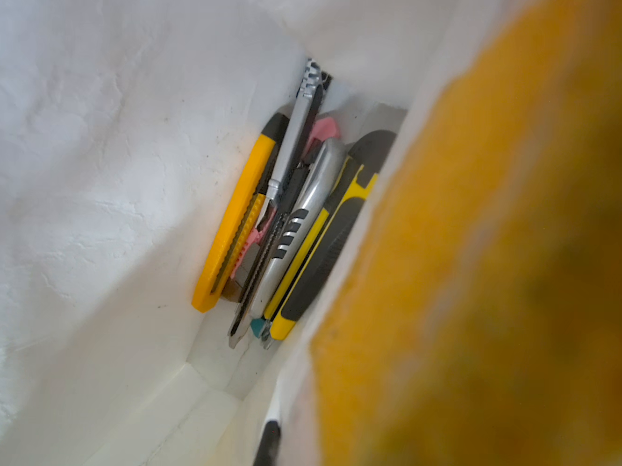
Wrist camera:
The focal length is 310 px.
Looking at this photo, is point column 336, row 151 farther from the camera than point column 58, row 154? Return a boolean.
true
What's the distance from my viewpoint to point column 109, row 152? Measure in centimeters. No need to be exact.
From the viewpoint of this photo, point column 109, row 152 is 16 centimeters away.
Depth estimate for point column 11, row 401, please. Measure in centimeters. No need to be exact.
In camera coordinates, point column 11, row 401 has a depth of 15 centimeters.
Point column 171, row 144: more than 11 centimeters from the lens or not? Return a boolean.
true
Let me know the depth of point column 306, row 244. Measure in centimeters. No need to be exact.
Point column 306, row 244 appears at a camera distance of 25 centimeters.
How much distance separates the camera from point column 105, row 199? Measure in centimeters. No need to be exact.
Relative to the camera, point column 105, row 199 sits at a depth of 17 centimeters.
Between point column 105, row 199 and point column 171, row 144, what's the distance? Measure in centimeters. No need to be exact.
The straight-line distance between point column 105, row 199 and point column 171, row 144 is 5 centimeters.
What is the true 3D distance from point column 11, row 401 to point column 58, row 154? Measure in centimeters. No need to be exact.
The estimated distance from point column 58, row 154 to point column 11, row 401 is 13 centimeters.
